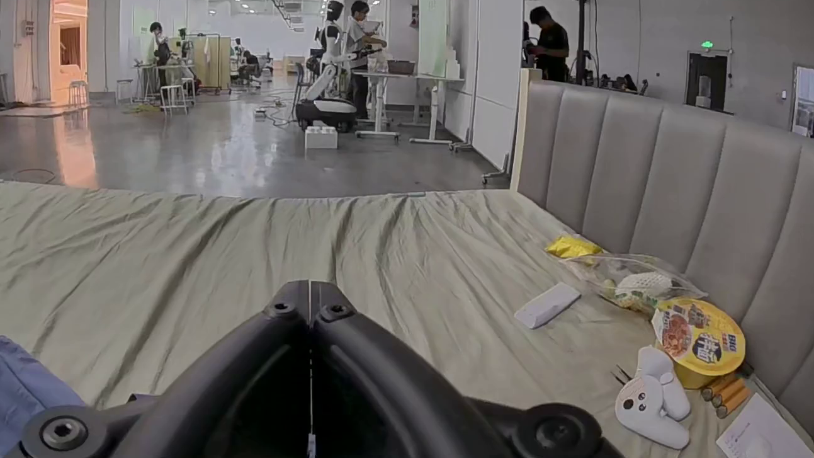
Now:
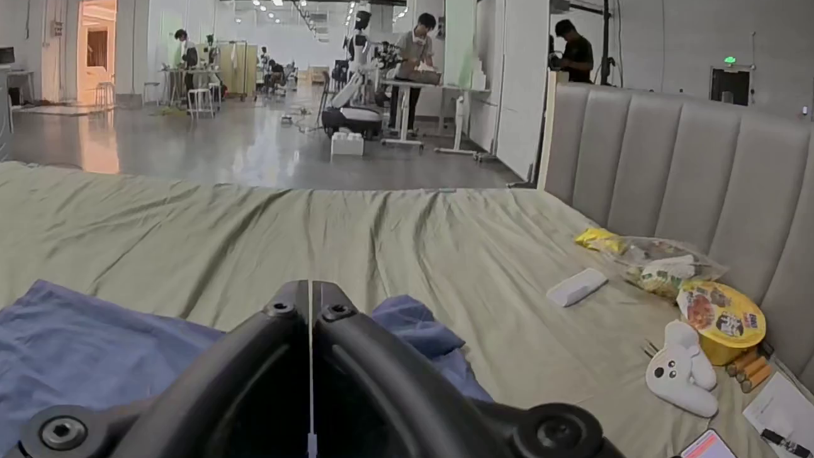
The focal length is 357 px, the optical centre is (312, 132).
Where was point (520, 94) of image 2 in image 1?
[494, 84]
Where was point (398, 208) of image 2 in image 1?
[363, 217]
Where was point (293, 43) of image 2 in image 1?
[267, 34]
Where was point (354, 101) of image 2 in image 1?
[328, 93]
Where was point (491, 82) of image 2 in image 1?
[466, 71]
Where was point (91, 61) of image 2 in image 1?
[64, 59]
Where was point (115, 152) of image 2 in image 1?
[91, 153]
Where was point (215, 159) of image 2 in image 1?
[191, 157]
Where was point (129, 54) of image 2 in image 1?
[101, 51]
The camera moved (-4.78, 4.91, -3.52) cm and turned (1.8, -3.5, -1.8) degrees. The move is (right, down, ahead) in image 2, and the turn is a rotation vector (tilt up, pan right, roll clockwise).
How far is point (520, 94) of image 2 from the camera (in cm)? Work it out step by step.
Match in image 1: (494, 84)
Lens distortion: too large to triangulate
Estimated depth ≈ 272.0 cm
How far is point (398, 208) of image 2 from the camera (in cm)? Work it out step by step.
Match in image 1: (363, 217)
Lens distortion: small
With the camera's turn undone = (363, 217) rotated by (-1.8, 3.5, 1.8) degrees = (383, 232)
Shift in y = 232 - 208 = 24 px
Pixels from centre = 232 - 132 = 100 px
Depth = (focal length × move down - pixels from centre × move ahead) / shift = (357 × 4.91 - 100 × (-3.52)) / 24 = (1752.87 - (-352)) / 24 = 2104.87 / 24 = 87.7 cm
